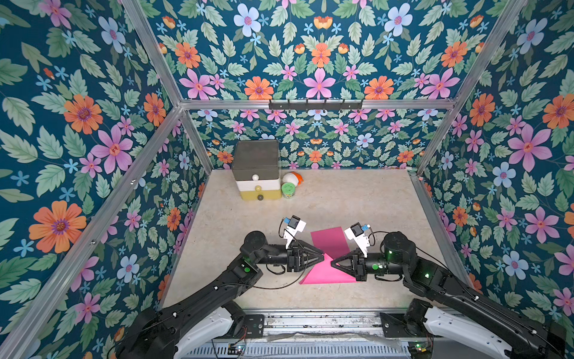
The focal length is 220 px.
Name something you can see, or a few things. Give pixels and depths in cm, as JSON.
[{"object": "green lidded can", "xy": [288, 189], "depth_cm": 107.0}, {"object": "black hook rail", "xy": [307, 106], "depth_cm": 94.8}, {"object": "small drawer cabinet", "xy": [256, 170], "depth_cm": 94.5}, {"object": "orange white plush toy", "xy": [290, 176], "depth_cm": 111.3}]
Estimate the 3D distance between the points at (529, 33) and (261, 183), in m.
1.048
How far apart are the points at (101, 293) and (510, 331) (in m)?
0.995
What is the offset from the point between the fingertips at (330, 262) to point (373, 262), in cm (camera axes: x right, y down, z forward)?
10.9, -1.9, -5.8
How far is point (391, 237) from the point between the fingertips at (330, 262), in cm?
19.6
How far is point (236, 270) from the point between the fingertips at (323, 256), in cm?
24.4
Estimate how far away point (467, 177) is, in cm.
91.3
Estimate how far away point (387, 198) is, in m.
1.115
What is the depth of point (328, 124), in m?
1.047
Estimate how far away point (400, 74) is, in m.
0.863
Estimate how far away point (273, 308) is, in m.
0.801
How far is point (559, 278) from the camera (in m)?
0.599
